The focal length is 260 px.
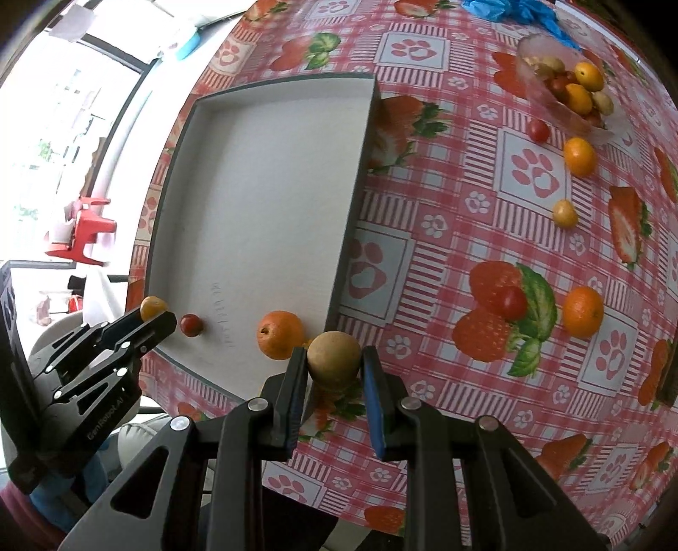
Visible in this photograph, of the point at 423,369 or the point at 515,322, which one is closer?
the point at 515,322

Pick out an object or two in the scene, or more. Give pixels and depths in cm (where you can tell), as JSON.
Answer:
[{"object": "little yellow fruit", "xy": [565, 213]}, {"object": "tray", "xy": [262, 203], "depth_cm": 22.8}, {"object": "small red tomato", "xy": [190, 325], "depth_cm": 23.5}, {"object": "small orange", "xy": [579, 157]}, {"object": "round tan fruit", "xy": [334, 360], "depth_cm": 10.9}]

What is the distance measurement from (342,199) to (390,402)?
0.169 m

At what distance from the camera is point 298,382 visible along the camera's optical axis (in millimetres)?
96

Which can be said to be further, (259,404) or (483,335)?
(483,335)

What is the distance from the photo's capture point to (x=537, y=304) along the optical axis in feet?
0.523

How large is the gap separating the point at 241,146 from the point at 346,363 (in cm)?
24.7

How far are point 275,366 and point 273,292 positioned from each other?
6.7 centimetres

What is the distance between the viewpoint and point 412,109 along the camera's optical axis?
0.187 m

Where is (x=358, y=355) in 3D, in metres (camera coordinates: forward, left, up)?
(0.115, -0.011, -0.030)

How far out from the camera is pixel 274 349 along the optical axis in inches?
7.44

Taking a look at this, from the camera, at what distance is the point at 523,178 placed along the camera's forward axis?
16.0 centimetres

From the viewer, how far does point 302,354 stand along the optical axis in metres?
0.116

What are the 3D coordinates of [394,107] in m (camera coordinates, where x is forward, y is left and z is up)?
(0.192, -0.057, 0.167)

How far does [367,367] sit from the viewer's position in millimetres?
104

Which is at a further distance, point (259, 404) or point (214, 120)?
point (214, 120)

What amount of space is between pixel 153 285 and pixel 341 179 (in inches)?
9.30

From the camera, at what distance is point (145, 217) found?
0.247 metres
